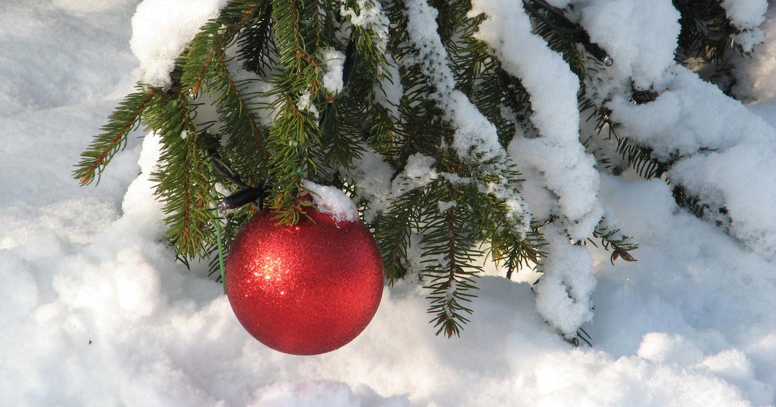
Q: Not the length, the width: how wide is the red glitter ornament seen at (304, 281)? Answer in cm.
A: 7.9 cm
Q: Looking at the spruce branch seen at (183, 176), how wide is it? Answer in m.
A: 0.031 m
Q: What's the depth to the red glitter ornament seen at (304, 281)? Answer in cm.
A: 41.3 cm
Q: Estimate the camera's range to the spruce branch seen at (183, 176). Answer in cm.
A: 43.3 cm
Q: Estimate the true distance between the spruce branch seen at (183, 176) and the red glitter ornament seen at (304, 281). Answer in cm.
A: 8.7 cm
